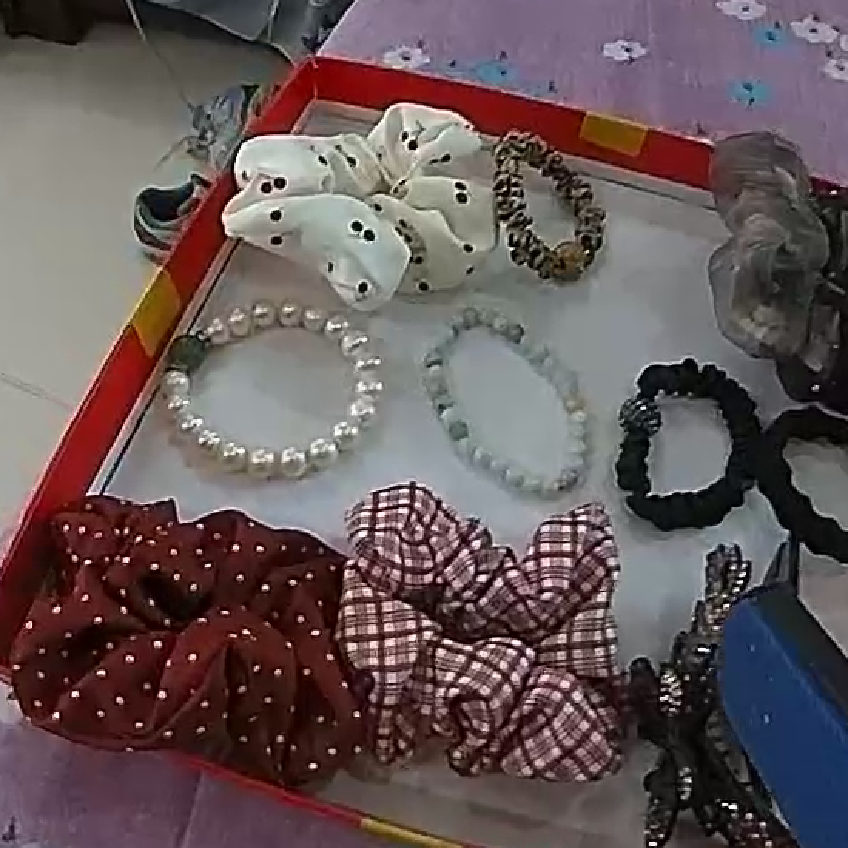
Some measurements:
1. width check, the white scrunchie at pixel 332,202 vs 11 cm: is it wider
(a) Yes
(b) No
(b) No
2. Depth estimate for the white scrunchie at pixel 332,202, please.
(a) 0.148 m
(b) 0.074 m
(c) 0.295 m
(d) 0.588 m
(c) 0.295 m
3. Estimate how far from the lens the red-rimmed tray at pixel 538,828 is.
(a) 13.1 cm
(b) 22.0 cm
(b) 22.0 cm
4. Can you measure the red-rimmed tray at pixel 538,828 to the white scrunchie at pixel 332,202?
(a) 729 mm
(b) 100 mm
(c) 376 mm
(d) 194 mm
(d) 194 mm
